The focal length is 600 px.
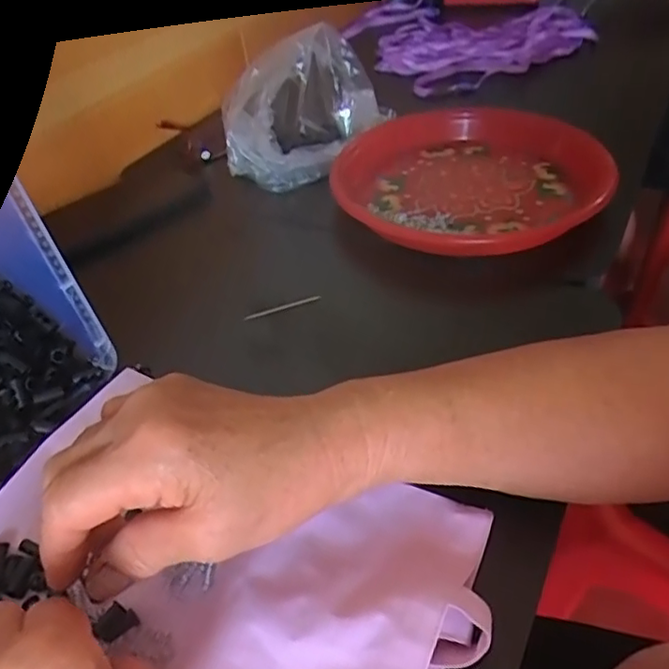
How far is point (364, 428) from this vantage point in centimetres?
24.8

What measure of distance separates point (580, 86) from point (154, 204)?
436mm

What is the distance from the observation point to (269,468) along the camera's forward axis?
0.743 feet

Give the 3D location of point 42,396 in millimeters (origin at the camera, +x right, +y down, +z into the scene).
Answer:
(-179, 38, 367)

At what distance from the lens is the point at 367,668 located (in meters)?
0.243

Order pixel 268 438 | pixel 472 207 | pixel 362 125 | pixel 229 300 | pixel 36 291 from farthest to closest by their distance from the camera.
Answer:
pixel 229 300 > pixel 362 125 > pixel 472 207 > pixel 36 291 > pixel 268 438

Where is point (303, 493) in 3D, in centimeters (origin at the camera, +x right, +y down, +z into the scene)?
(-1.2, 6.2, 23.2)

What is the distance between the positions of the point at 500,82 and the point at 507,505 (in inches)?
22.09

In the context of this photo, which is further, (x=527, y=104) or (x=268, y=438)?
(x=527, y=104)

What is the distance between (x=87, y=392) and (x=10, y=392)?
45 mm

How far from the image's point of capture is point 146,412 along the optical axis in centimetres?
21.6

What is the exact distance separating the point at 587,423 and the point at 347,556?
0.129 meters

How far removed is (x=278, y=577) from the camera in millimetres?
277

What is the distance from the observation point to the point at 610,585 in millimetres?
598

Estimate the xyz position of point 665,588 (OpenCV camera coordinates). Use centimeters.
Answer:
(31.7, 24.4, 57.3)

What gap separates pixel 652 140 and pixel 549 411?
2.149ft

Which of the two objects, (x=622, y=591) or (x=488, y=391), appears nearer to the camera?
(x=488, y=391)

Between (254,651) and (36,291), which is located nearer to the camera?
(254,651)

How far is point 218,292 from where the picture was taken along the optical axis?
65.0 centimetres

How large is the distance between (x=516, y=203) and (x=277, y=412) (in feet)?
1.161

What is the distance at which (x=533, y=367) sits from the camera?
290mm

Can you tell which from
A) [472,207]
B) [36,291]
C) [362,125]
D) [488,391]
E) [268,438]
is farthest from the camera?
[362,125]

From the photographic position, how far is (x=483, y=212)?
0.505 metres
